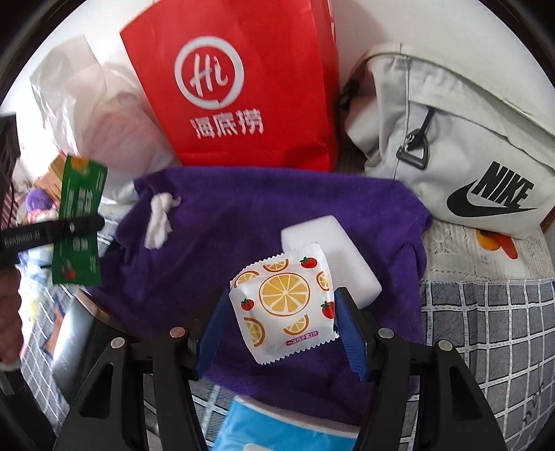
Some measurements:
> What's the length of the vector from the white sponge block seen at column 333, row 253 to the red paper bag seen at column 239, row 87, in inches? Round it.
7 in
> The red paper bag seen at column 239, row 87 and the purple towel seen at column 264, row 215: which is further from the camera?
the purple towel
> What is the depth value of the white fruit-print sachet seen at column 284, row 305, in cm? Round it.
11 cm
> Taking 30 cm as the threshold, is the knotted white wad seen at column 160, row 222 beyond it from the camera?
no
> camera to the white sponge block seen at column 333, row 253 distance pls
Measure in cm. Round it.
16 cm
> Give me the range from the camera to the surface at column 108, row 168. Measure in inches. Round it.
9 in
